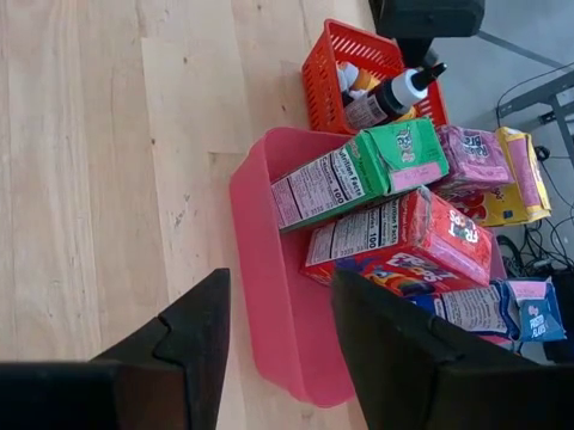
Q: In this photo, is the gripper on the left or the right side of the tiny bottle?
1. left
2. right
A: 1. left
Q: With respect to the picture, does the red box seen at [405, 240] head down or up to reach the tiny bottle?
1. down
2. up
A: 2. up
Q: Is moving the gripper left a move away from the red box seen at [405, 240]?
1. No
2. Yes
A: 2. Yes
